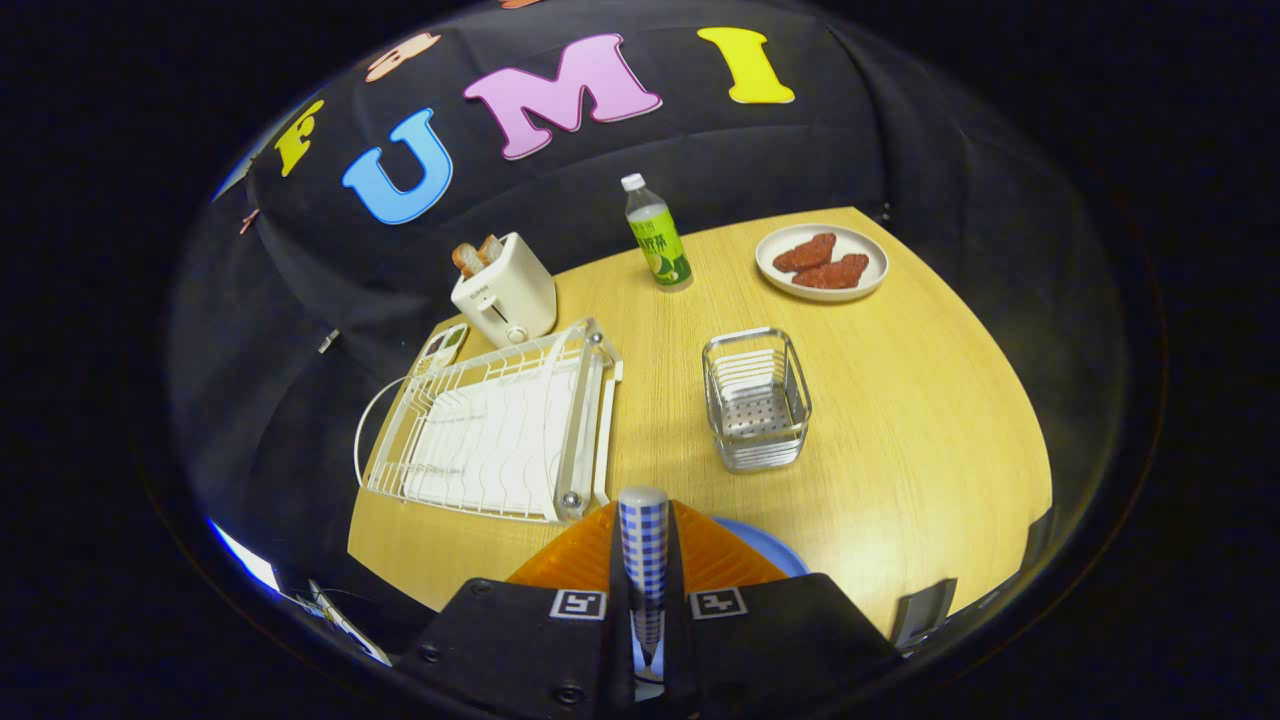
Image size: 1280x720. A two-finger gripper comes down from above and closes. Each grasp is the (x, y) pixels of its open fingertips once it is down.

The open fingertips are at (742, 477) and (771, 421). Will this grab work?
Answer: Yes

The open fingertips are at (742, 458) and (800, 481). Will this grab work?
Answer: No

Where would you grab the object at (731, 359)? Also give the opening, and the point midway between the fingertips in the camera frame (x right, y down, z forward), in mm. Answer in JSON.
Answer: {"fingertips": [[699, 377], [800, 356]], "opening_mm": 89, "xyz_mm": [85, -6, 265]}

